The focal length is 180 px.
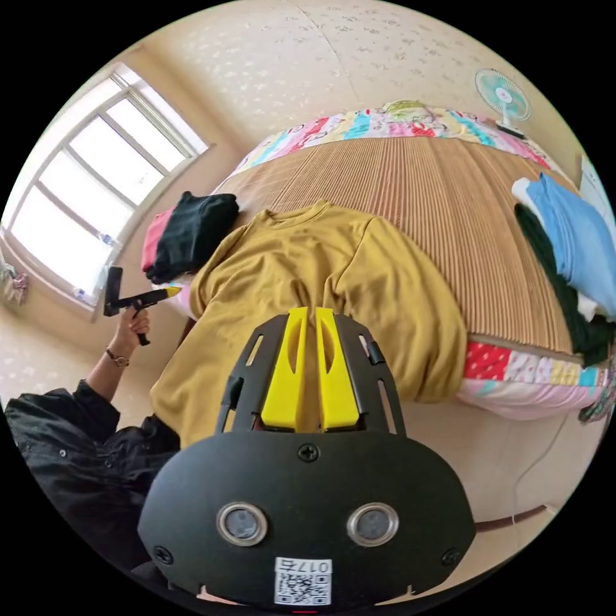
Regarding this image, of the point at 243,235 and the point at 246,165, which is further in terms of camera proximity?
the point at 246,165

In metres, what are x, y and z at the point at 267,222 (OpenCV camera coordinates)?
(-0.107, -0.258, 0.453)

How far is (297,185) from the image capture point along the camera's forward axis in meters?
0.538

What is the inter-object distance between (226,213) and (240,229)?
192 mm

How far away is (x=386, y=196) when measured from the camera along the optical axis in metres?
0.362

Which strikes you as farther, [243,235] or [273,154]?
[273,154]

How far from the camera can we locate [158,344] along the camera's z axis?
1336 millimetres

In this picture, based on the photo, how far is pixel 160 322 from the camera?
4.325 feet

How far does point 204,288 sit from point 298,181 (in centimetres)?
49.3

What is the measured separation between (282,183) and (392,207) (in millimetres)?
469

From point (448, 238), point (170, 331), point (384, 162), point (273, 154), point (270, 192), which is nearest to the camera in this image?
point (448, 238)

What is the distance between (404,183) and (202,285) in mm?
612

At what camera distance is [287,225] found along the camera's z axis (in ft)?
1.367

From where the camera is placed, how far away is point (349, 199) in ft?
1.333

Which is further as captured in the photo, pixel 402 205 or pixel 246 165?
pixel 246 165

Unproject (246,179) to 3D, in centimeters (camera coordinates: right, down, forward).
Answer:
(-34.2, -76.8, 81.4)

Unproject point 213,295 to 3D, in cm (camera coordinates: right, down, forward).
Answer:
(-23.3, -5.0, 41.4)

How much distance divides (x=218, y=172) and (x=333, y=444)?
2.162m

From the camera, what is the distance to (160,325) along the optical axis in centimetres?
131.7

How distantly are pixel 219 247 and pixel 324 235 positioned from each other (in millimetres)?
309

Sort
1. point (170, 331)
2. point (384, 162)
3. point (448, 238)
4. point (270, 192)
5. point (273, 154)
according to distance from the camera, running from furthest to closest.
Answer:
point (170, 331), point (273, 154), point (270, 192), point (384, 162), point (448, 238)

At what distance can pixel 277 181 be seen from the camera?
0.620 metres

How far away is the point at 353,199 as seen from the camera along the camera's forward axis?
40.0 centimetres
